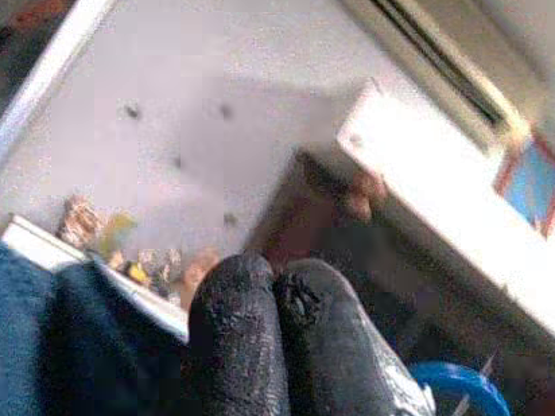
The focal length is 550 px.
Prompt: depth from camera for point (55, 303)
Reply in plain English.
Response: Maybe 129 millimetres.

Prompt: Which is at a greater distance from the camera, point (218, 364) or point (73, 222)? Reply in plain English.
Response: Point (73, 222), I'd say.

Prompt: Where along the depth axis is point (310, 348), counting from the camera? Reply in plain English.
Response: Estimated at 69 millimetres.

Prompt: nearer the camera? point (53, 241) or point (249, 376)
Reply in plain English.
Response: Point (249, 376) is nearer.

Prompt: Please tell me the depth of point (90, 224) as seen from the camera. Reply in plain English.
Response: It's about 1397 millimetres away.

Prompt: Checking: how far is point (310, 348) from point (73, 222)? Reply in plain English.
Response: Estimated: 1399 millimetres.

